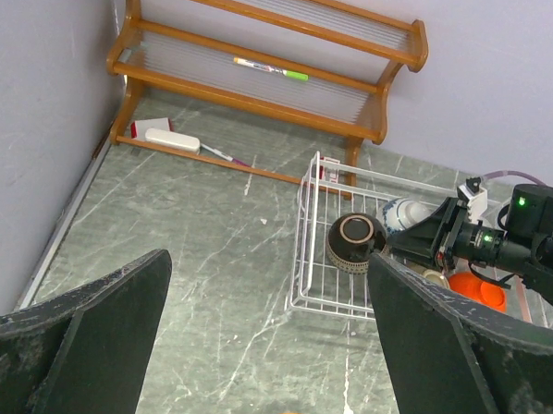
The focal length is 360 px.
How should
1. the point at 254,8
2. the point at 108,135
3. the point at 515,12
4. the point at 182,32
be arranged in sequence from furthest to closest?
the point at 108,135 > the point at 182,32 > the point at 515,12 > the point at 254,8

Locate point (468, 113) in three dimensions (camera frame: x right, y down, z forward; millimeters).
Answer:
(396, -194, 751)

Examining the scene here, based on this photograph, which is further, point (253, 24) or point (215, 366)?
point (253, 24)

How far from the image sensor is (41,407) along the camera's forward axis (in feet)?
0.244

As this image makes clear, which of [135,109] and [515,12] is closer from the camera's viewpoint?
[515,12]

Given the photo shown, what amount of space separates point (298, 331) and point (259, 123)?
457 millimetres

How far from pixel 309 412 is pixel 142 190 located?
1.552ft

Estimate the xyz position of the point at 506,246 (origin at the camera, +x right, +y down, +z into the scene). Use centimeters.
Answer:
(31.3, 5.4, 49.2)

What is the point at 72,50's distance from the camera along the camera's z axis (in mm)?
542

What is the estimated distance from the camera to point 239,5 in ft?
1.760

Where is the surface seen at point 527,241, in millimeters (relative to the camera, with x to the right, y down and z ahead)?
(334, 46, 480)

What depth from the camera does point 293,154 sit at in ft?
2.616

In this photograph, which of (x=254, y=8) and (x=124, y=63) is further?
(x=124, y=63)

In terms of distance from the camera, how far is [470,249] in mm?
520

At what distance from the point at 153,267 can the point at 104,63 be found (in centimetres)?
65.3

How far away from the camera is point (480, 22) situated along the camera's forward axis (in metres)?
0.598

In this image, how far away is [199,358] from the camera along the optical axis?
54.9cm

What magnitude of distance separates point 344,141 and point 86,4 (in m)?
0.564

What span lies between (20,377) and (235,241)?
1.949 ft

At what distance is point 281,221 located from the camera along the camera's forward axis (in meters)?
0.706

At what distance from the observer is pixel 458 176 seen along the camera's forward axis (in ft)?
2.906

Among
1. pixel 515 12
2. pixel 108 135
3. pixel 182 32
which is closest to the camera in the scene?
pixel 515 12

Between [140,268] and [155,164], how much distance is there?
2.022 ft
